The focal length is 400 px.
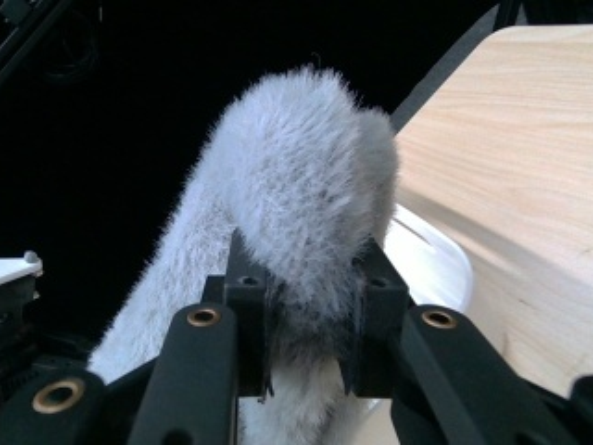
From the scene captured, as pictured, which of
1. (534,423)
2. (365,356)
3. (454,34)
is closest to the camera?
(534,423)

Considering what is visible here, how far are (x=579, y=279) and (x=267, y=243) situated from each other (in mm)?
279

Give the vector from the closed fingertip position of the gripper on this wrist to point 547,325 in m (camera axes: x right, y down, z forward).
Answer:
(0.166, 0.061, 0.168)

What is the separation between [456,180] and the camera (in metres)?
0.391

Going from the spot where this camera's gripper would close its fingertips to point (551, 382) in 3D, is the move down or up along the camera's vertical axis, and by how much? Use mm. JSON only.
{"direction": "down", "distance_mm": 92}

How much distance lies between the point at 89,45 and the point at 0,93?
7.73 inches

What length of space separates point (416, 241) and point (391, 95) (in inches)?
39.58

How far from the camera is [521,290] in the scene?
0.993 ft

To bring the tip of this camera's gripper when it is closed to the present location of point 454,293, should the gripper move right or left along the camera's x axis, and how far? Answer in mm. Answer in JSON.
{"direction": "right", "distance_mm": 124}

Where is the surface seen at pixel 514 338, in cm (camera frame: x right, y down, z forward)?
(14.6, 7.9, 28.7)

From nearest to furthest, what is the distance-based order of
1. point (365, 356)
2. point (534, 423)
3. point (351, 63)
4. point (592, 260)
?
point (534, 423) < point (365, 356) < point (592, 260) < point (351, 63)

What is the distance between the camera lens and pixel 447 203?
0.383 meters

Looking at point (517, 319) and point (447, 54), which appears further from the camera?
point (447, 54)

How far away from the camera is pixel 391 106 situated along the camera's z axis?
1249mm

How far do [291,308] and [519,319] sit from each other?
0.263 metres

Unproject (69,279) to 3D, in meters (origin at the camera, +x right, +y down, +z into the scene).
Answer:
(-0.566, 0.141, 0.952)

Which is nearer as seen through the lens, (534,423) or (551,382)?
(534,423)

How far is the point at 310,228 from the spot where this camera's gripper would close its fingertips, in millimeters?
28

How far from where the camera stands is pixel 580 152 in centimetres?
33.7

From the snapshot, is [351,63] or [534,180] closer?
[534,180]

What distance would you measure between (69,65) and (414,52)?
926 mm

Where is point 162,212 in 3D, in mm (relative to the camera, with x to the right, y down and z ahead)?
(-345, -26, 1004)

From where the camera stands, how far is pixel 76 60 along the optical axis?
0.777m

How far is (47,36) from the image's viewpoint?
0.712 m

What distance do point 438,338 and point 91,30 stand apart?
922 millimetres

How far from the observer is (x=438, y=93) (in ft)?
1.562

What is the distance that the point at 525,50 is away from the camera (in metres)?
0.437
